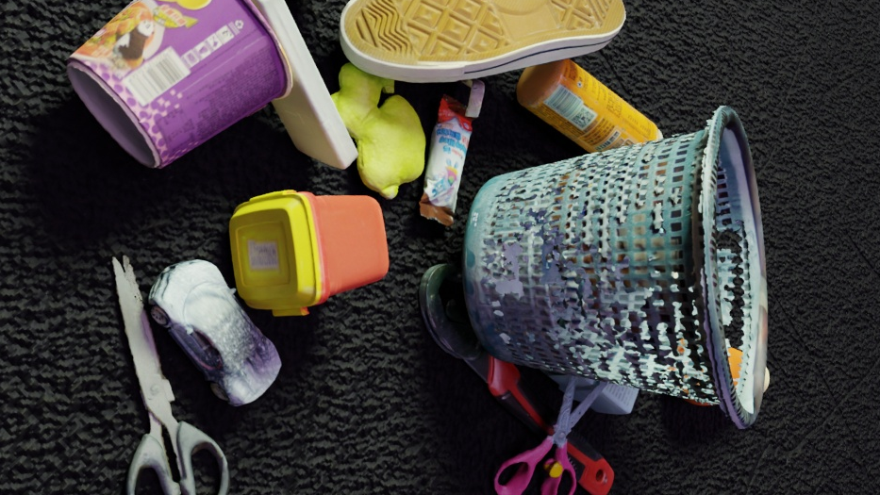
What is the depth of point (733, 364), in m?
0.836
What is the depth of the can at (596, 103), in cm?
79.4
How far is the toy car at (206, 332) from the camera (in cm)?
56.4
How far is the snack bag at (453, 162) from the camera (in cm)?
70.4
